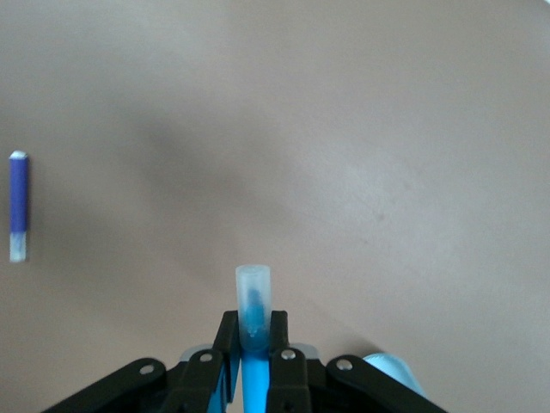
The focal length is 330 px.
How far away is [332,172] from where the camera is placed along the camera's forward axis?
1.263ft

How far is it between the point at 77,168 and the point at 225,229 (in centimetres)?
19.0

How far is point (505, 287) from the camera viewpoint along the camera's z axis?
40.1 cm

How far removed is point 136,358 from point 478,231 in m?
0.455

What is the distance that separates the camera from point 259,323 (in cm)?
14.4

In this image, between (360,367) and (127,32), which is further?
(127,32)

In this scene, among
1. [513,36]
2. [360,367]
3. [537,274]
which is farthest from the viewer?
[537,274]

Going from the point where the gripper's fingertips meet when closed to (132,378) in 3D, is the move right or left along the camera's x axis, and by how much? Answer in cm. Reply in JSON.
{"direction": "left", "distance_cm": 3.5}

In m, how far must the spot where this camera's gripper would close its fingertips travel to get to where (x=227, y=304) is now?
0.262

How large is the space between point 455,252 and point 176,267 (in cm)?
33.8

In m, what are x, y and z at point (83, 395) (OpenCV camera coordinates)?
(-0.057, 0.055, 0.097)

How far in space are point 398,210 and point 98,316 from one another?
1.298ft

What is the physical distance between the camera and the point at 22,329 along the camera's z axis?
0.427 meters

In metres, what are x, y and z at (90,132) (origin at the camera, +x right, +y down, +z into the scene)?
(-0.218, -0.088, 0.385)

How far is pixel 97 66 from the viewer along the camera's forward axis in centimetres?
37.4

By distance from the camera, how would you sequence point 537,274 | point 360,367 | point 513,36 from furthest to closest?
1. point 537,274
2. point 513,36
3. point 360,367

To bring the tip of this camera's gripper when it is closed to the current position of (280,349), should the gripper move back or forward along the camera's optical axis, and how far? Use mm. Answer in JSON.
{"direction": "back", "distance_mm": 42}

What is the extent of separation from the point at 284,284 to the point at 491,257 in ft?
0.823

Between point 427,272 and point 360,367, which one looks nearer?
point 360,367

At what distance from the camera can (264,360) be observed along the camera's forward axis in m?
0.145

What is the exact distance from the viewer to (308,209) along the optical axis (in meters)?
0.393

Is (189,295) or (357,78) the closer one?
(357,78)

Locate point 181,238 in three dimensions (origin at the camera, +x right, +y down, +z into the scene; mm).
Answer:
(-115, 37, 402)

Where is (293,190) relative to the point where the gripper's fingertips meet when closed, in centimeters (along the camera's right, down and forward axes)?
(3.0, -8.0, 22.6)

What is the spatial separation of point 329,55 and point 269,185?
0.520 ft

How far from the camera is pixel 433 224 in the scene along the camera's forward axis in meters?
0.391

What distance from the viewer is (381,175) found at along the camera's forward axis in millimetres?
384
